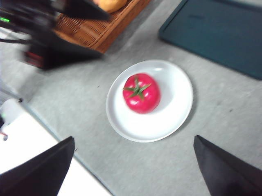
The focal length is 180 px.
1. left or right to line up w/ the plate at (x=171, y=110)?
right
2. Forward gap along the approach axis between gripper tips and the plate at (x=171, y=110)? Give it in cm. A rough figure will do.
24 cm
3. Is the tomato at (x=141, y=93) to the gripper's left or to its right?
right
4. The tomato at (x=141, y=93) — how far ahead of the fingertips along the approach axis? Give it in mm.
218 mm
